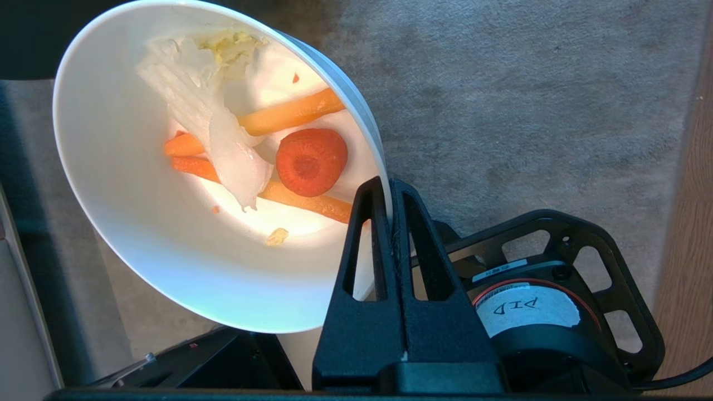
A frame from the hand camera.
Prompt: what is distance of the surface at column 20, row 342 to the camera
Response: The surface at column 20, row 342 has a depth from the camera of 104.0 cm.

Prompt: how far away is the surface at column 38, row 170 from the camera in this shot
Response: The range from the camera to the surface at column 38, row 170 is 108.4 cm.

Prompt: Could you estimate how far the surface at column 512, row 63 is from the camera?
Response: The depth of the surface at column 512, row 63 is 68.5 cm.

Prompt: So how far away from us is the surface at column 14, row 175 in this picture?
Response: The distance from the camera to the surface at column 14, row 175 comes out to 110.7 cm.

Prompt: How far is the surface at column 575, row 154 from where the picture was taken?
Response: From the lens, the surface at column 575, row 154 is about 71.5 cm away.

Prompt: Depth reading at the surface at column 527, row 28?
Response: The distance from the camera to the surface at column 527, row 28 comes out to 64.9 cm.

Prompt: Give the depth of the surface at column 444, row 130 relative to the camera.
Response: Relative to the camera, the surface at column 444, row 130 sits at a depth of 76.1 cm.

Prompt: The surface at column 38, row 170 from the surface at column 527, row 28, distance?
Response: In the real scene, the surface at column 38, row 170 and the surface at column 527, row 28 are separated by 138.0 cm, point to point.

